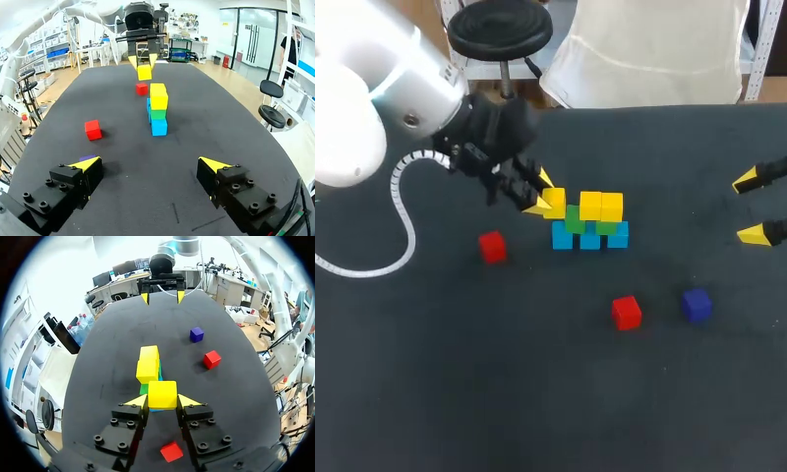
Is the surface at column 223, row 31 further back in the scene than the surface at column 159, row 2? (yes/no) Yes.
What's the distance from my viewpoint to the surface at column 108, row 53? Around 3.25 metres.
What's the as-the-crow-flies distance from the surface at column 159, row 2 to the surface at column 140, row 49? Around 1.84 metres.
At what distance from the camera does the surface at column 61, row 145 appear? Around 0.24 metres.
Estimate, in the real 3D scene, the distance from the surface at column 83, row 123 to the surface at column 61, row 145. Around 0.09 metres.
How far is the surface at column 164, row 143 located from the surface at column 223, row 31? Around 5.20 metres.
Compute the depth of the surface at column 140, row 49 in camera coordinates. Around 3.31 metres.
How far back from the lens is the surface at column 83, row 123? Around 0.30 metres.
